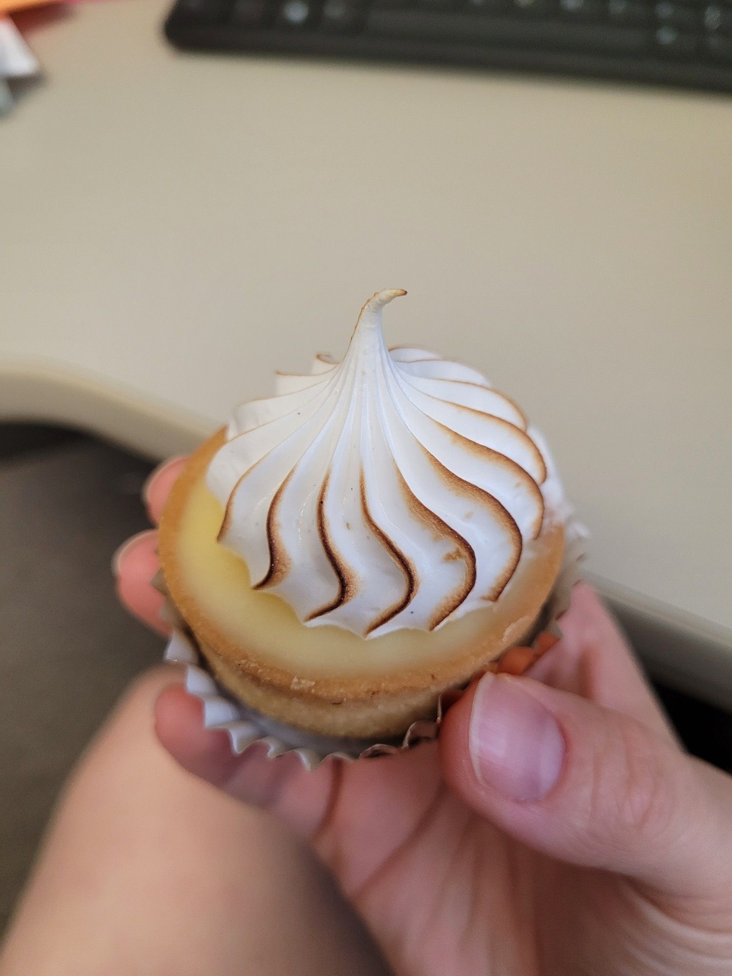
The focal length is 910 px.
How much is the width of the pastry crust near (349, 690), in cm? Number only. 4.0
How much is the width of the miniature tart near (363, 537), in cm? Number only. 4.7
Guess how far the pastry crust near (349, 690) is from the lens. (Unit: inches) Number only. 4.1
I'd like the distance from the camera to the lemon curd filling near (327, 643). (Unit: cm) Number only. 10.8
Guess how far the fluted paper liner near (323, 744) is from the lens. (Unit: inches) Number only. 4.8
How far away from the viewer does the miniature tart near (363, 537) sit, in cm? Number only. 10.3
